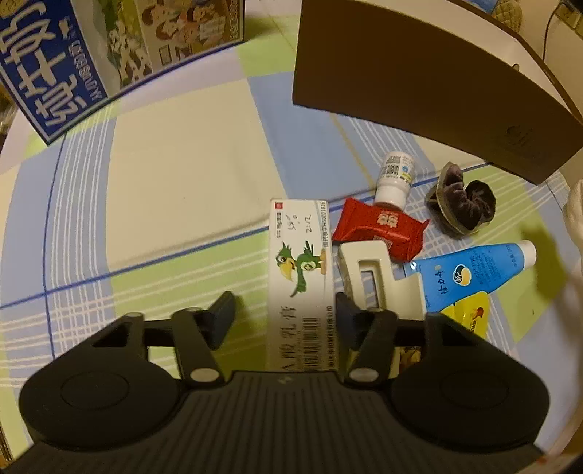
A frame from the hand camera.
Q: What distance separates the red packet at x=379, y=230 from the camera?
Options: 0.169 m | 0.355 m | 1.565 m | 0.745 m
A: 0.169 m
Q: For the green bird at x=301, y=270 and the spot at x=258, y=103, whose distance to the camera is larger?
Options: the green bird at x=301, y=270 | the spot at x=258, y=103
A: the spot at x=258, y=103
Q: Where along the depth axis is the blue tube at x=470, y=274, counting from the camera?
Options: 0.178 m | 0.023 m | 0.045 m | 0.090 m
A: 0.178 m
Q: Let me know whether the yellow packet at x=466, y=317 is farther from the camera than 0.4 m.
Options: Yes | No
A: No
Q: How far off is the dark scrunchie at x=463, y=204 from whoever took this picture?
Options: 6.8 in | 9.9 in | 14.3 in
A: 6.8 in
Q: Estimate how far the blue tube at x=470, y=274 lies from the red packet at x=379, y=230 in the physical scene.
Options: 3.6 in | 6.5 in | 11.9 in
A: 3.6 in
